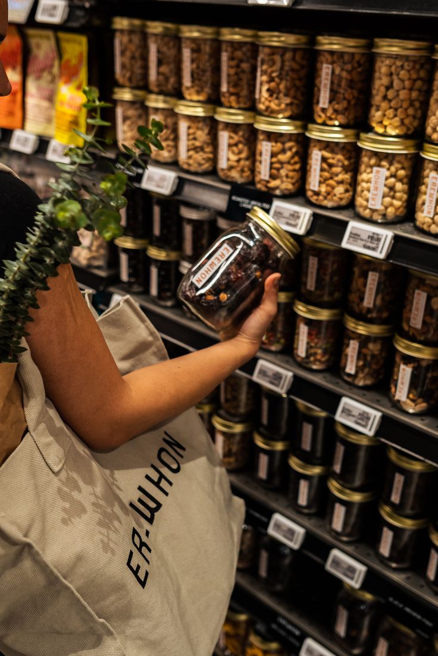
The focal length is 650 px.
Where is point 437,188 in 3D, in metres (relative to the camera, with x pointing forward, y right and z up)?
(1.17, 0.39, 0.25)

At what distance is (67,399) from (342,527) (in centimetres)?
101

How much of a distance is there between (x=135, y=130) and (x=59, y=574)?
1.28 m

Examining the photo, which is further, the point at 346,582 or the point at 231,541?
the point at 346,582

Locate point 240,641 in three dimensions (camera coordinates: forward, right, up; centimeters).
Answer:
(198, 6, -96)

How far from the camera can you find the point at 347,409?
141cm

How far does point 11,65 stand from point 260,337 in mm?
1340

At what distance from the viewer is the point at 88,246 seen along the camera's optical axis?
6.55 feet

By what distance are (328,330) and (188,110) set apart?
61 centimetres

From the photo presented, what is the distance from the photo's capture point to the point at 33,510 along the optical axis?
0.74 m

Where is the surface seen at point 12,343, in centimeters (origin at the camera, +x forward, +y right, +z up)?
(70, -22, -2)

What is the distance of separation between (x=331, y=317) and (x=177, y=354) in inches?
23.8

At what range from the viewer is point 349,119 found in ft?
4.23

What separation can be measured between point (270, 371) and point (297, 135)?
0.54 m

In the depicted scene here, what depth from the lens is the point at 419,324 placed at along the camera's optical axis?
1293 mm

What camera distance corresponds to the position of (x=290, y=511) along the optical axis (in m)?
1.71

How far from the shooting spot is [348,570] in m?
1.56

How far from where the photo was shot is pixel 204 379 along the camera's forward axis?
3.37 ft

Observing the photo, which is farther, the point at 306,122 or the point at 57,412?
the point at 306,122

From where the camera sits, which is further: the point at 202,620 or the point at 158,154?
the point at 158,154

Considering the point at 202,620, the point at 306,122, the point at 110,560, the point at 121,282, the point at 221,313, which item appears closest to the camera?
the point at 110,560

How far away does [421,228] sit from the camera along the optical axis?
3.98 ft

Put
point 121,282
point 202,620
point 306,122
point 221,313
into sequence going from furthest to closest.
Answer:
point 121,282 → point 306,122 → point 221,313 → point 202,620
